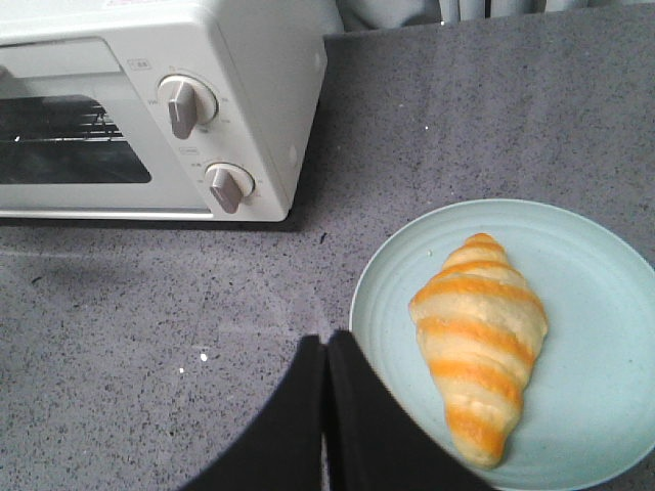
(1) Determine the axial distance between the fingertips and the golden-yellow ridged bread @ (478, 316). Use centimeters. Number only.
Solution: 16.3
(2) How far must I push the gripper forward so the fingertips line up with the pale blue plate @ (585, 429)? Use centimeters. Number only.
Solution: 13.4
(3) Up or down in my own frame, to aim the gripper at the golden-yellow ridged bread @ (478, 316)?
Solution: down
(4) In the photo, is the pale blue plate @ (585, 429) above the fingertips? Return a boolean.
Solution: false
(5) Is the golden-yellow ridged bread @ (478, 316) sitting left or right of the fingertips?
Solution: right
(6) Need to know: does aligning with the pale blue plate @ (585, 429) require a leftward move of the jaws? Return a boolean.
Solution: false
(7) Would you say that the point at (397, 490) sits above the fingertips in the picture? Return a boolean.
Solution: false
